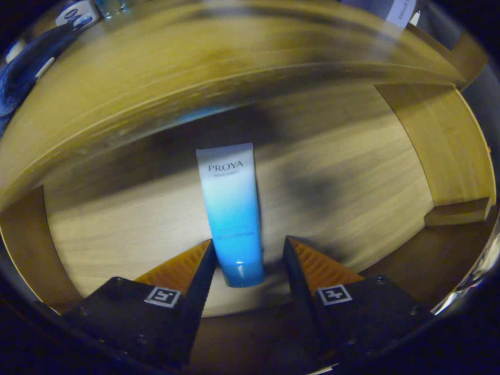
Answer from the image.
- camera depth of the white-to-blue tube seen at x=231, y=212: 0.14 meters.
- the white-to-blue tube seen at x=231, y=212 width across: 0.04 meters.
